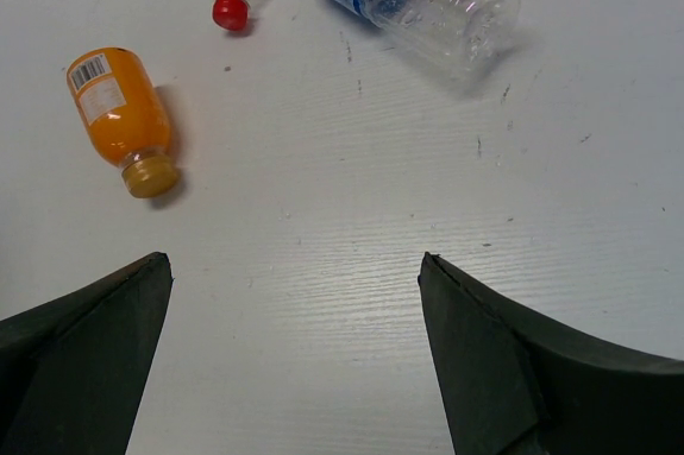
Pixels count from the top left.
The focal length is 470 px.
Hey, is the stubby orange bottle at (125,118) within 130 mm of your fingertips right now?
Answer:
No.
How far am I from the blue-labelled bottle at (445,5), measured at the fingertips? Answer in mm.
Answer:
It measures 236 mm.
